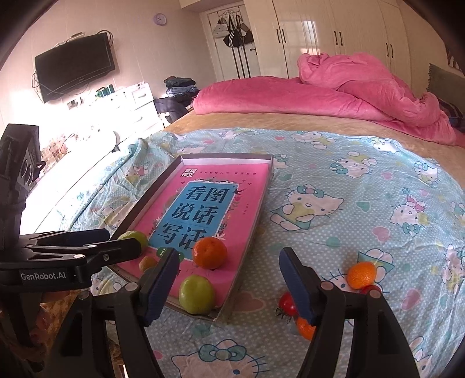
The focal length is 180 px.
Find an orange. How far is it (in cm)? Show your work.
Location: (209, 251)
Edges: (192, 252), (227, 252)
Span in the image = 227 - 192 = 35 px
Physical span ≈ 4.2 cm
Depth = focal length * physical span / span in the image = 180 * 4.2 / 35 = 21.6 cm
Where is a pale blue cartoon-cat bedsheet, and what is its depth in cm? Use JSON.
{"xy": [346, 201], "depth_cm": 25.7}
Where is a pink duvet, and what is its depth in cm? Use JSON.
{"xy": [356, 87], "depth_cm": 49.1}
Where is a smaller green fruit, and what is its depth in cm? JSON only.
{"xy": [138, 234], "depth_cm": 24.9}
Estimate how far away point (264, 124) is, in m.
0.539
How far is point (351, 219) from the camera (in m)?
0.233
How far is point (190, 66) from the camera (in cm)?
210.4
